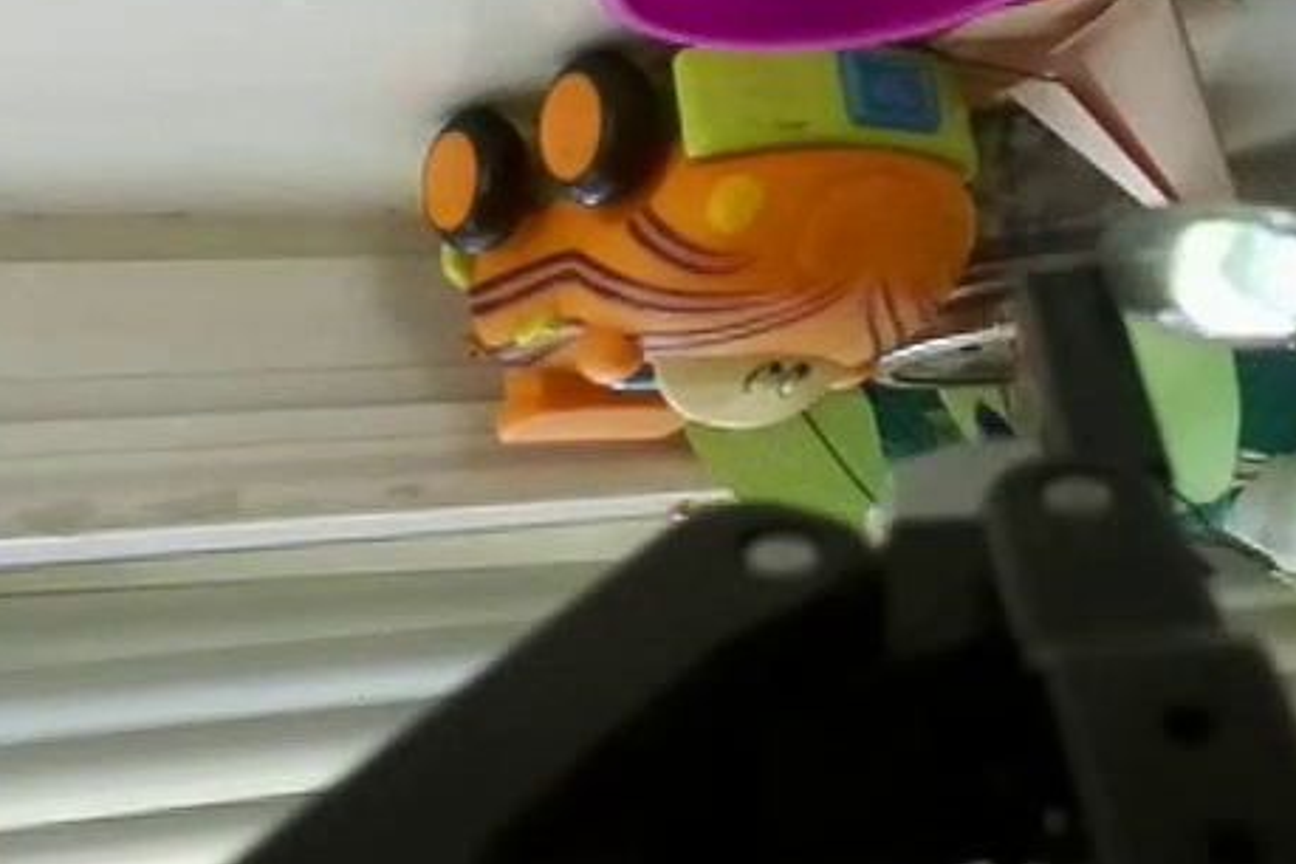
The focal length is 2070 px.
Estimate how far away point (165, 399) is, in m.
0.497
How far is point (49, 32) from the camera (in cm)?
35.4
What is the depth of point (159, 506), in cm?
48.2
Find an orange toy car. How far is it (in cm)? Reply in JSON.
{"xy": [727, 249], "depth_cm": 38.4}
